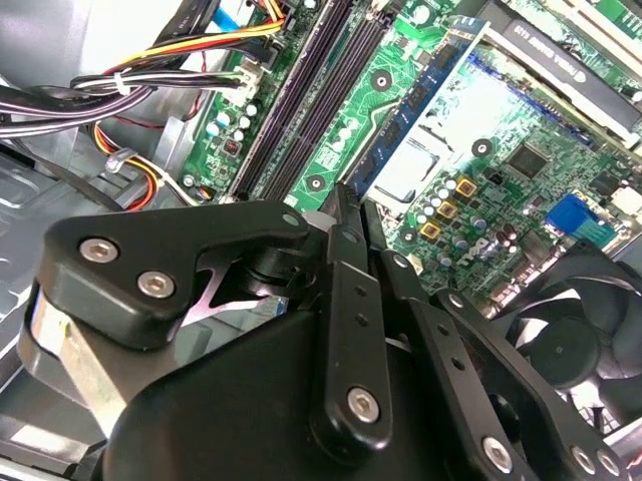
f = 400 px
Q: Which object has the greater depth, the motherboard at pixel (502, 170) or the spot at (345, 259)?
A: The motherboard at pixel (502, 170).
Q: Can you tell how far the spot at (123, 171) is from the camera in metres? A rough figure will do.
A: 0.24 meters.
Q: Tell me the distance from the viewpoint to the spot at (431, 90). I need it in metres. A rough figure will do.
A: 0.16 meters.
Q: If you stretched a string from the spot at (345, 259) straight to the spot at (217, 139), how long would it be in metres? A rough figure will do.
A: 0.17 meters.
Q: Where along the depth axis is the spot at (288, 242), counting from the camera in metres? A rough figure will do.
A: 0.11 meters.
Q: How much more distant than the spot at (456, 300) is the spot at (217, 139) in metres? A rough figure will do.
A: 0.12 meters.
